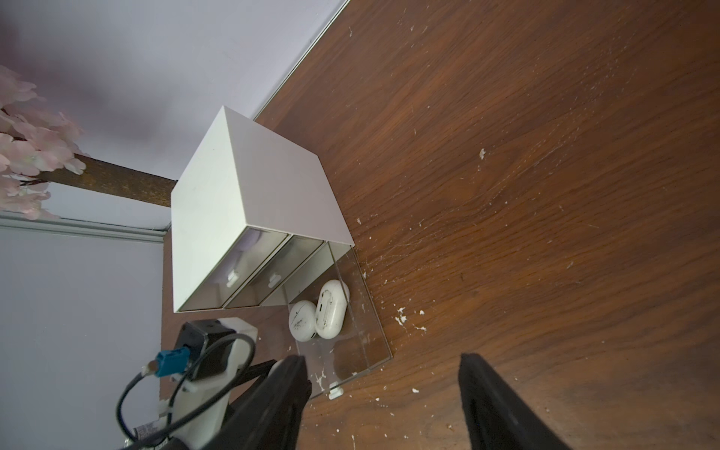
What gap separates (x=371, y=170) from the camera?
1.132ft

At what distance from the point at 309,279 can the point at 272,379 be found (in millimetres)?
307

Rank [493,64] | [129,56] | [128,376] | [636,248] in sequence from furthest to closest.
[128,376]
[129,56]
[493,64]
[636,248]

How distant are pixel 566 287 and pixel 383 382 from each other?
0.200 meters

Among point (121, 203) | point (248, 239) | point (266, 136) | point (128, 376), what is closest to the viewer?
point (248, 239)

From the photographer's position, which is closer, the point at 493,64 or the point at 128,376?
the point at 493,64

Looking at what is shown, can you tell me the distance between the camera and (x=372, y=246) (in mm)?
322

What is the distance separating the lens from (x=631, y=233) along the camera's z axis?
0.185m

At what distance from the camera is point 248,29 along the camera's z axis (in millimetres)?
447

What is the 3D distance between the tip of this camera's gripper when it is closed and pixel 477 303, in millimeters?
174

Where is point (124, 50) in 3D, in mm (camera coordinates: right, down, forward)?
(-417, -275, 422)

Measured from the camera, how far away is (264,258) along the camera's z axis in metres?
0.277

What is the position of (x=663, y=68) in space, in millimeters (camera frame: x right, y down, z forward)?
(222, -113, 191)

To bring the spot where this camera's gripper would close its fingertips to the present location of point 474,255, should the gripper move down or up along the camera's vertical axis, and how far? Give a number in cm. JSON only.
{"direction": "up", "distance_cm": 2.4}

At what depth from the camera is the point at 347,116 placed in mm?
393

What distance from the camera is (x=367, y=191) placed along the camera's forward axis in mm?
342

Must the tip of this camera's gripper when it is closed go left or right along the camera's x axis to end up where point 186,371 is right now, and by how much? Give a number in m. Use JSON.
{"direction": "left", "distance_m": 0.155}

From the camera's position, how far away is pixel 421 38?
33.4 centimetres

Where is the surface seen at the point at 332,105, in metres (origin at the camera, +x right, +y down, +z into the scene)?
(-0.066, -0.188, 0.420)

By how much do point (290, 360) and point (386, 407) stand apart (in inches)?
9.36

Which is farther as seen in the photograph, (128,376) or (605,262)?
(128,376)

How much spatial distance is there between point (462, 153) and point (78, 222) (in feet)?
3.314

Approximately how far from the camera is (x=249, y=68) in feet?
1.643

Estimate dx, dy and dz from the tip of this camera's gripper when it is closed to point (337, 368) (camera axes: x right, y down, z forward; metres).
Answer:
(-0.044, 0.118, 0.225)

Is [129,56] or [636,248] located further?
[129,56]

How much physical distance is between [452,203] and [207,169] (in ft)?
0.933

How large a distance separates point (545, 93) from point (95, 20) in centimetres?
62.7
